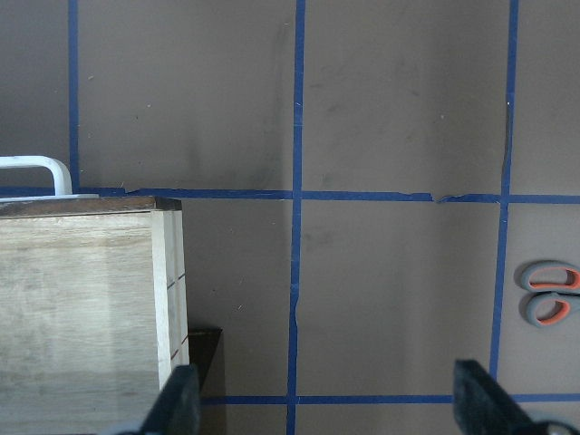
Which way is the handle at column 528, row 285, left or right of the gripper jaws?
That's right.
How much further along its pointing direction must the tool tip go to reach the level of the handle at column 528, row 285 (millimetres)?
About 330 millimetres, forward only.
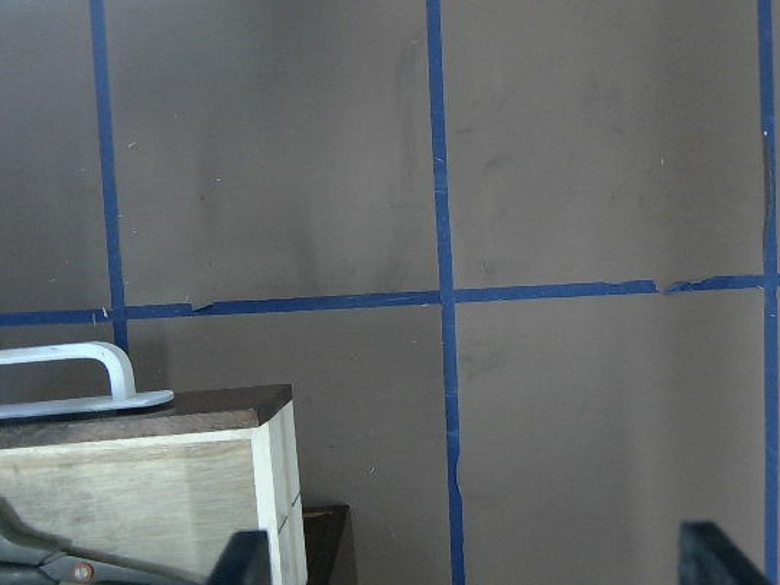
Which way is the handle at column 97, row 351, left or right of the gripper jaws?
That's left.
How much further along its pointing direction must the tool tip go to reach the level of the handle at column 97, row 351 (millimetres)?
About 226 millimetres, forward only.
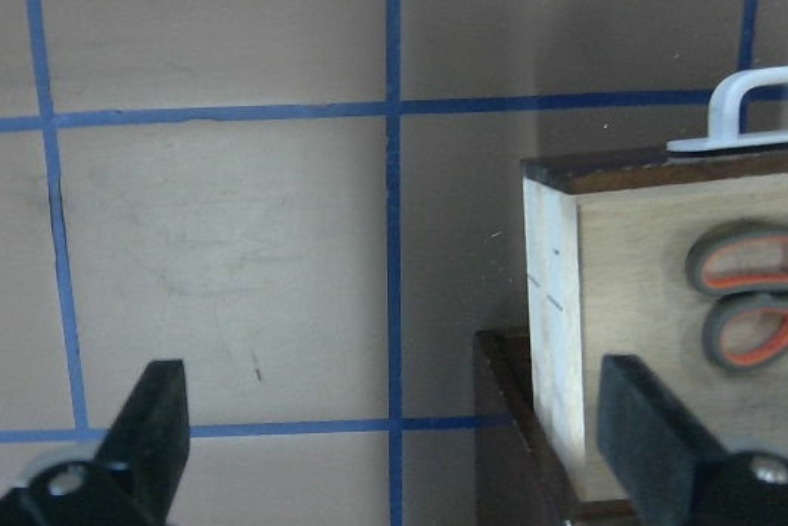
Which way is the handle at column 725, row 136, left or right of the gripper jaws?
That's right.
How much further along its pointing direction must the tool tip go to reach the level of the handle at column 725, row 136 (millimetres)?
About 189 millimetres, forward only.
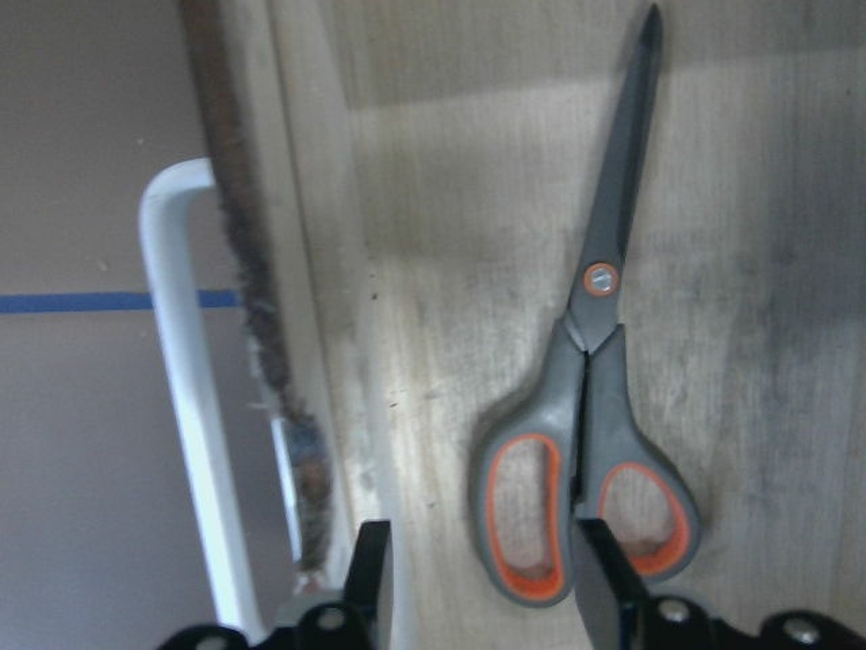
Which way is the handle at column 545, row 419, left or right of the gripper jaws?
That's right.
How much further along its pointing direction must the tool tip go to reach the level of the handle at column 545, row 419 (millimetres)?
About 51 millimetres, forward only.
